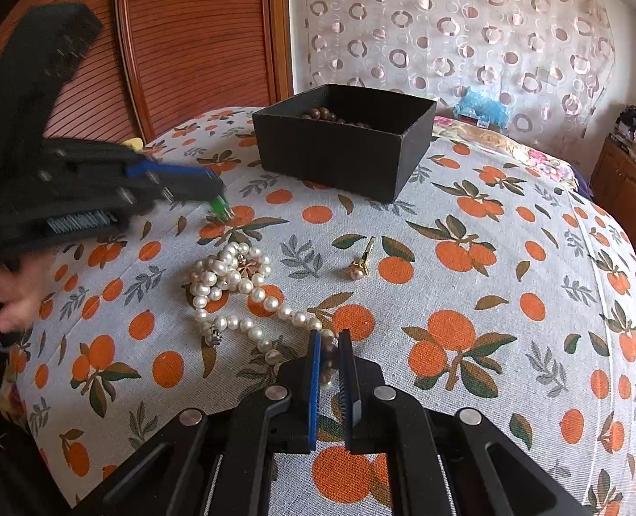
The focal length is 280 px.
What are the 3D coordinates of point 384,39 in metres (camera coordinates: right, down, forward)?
(0.449, -1.568, 1.451)

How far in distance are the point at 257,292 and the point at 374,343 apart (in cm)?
6.5

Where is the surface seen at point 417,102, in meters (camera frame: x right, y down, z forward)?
(0.098, -0.159, 0.232)

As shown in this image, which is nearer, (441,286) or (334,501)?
(334,501)

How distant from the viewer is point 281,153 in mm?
219

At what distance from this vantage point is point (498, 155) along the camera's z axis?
0.256 metres

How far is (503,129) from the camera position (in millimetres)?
1400

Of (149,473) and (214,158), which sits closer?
(149,473)

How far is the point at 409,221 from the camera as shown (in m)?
0.186

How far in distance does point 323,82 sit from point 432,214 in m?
2.228

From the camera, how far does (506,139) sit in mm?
976

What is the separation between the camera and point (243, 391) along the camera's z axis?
0.113 meters

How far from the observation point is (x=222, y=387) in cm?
11.4

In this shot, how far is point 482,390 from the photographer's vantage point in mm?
103

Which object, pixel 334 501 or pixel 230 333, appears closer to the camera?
pixel 334 501

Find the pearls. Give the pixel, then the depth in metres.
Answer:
[232, 279], 0.144 metres

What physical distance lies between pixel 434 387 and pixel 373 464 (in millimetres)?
45

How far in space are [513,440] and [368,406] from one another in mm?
86
